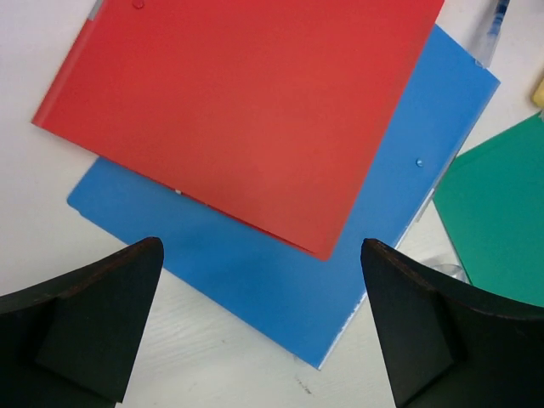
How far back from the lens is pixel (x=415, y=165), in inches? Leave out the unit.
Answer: 11.7
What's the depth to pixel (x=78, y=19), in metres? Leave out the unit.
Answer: 0.251
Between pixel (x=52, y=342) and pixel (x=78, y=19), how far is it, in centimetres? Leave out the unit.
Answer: 26.6
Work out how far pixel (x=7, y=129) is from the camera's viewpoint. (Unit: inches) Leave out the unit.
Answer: 9.5
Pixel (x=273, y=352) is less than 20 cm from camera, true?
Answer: no
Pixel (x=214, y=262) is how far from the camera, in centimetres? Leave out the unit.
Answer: 26.9
